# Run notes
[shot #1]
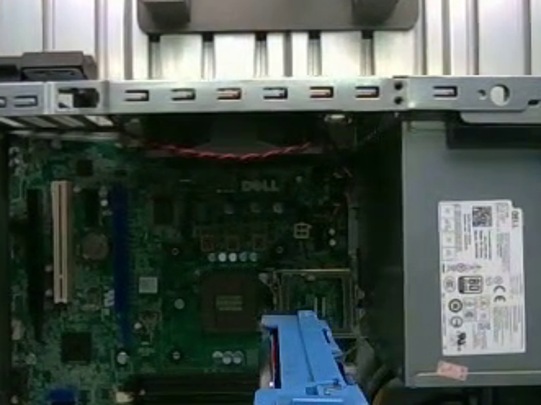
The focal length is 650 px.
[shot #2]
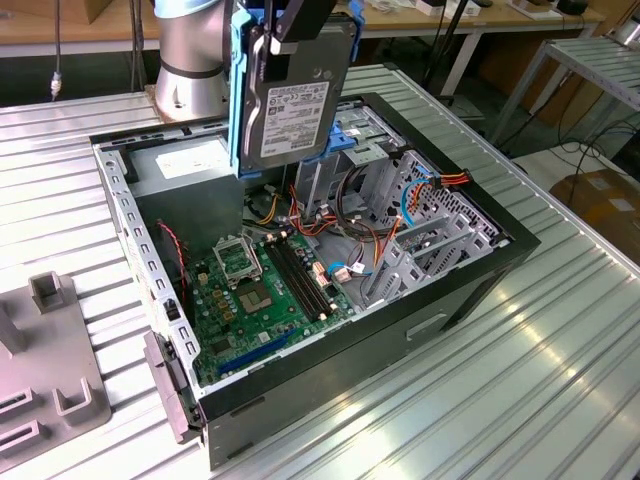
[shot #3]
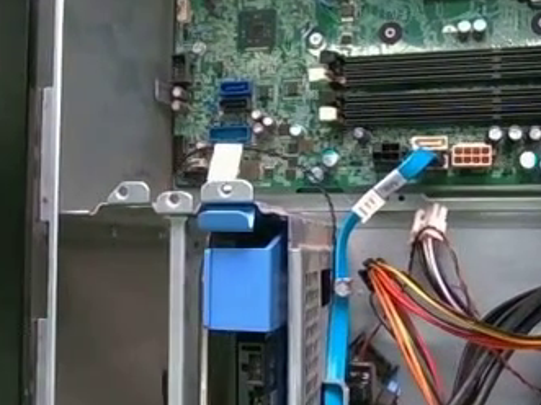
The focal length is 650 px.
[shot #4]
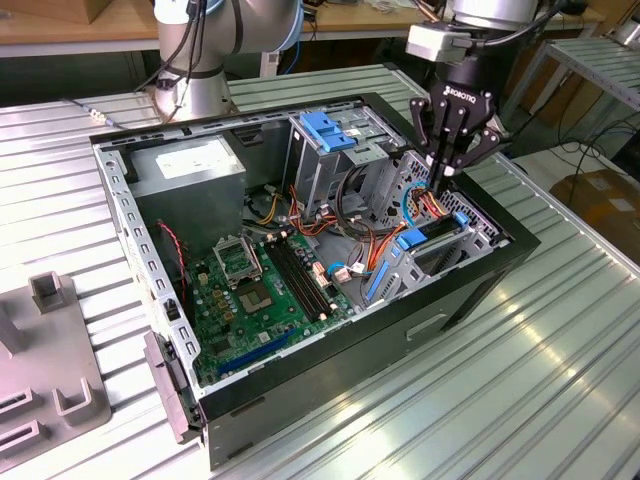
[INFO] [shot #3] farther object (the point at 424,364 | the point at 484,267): point at 484,267
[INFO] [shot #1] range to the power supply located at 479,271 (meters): 0.324
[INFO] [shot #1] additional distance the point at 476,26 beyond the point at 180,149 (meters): 0.170
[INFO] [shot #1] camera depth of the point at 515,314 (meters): 0.324
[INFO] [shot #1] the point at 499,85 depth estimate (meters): 0.314
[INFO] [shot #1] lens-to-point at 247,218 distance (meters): 0.462
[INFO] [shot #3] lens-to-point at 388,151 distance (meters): 0.322
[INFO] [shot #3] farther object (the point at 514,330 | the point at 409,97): point at 409,97
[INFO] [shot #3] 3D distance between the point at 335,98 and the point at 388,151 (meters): 0.037
